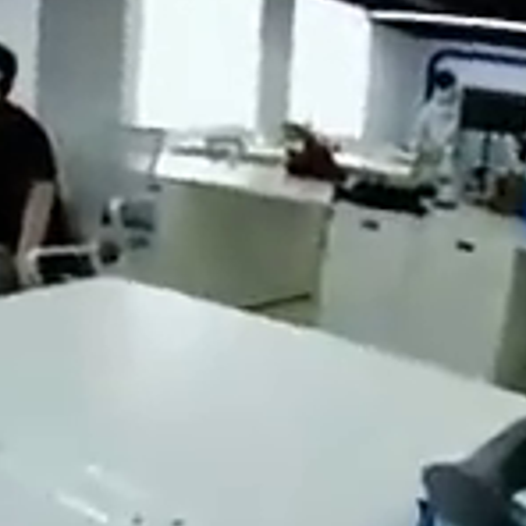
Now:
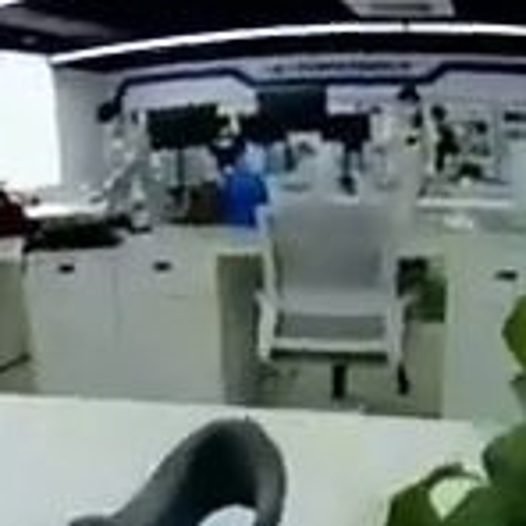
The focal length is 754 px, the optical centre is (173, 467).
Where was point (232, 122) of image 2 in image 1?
out of view
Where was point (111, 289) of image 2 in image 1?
[410, 256]
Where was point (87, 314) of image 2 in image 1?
[379, 272]
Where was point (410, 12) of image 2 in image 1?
out of view
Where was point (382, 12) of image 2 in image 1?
out of view
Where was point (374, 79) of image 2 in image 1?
out of view
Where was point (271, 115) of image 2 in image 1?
out of view
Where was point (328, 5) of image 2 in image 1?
out of view
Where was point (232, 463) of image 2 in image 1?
out of view
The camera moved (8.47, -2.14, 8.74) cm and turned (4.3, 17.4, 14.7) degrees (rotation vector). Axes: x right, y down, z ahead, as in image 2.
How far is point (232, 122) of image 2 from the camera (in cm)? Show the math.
In image 1: out of view, so can't triangulate
Depth ≈ 543.0 cm
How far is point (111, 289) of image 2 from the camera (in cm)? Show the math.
In image 1: (410, 256)
Lens distortion: too large to triangulate
Depth ≈ 271.9 cm
